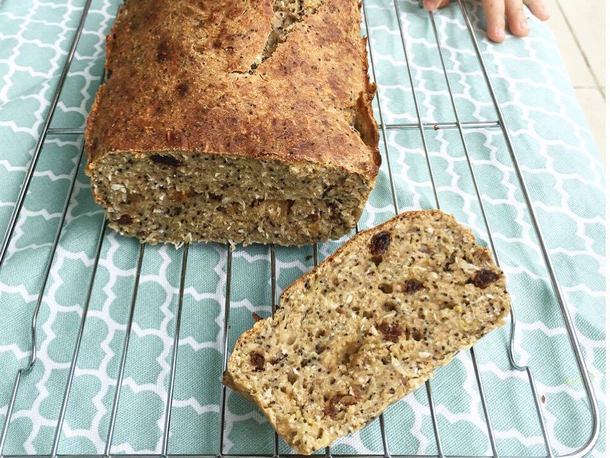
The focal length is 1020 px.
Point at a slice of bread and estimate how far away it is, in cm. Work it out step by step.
Position in the image: (367, 327)
Endpoints: (258, 404), (484, 248)
Apparent span = sqrt((484 - 258)^2 + (404 - 248)^2) = 275 px
Actual span ≈ 10.7 cm
Depth = focal length * actual span / apparent span = 1020 * 10.7 / 275 = 39.7 cm
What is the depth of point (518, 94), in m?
0.489
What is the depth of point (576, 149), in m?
0.469
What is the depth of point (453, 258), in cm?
41.4
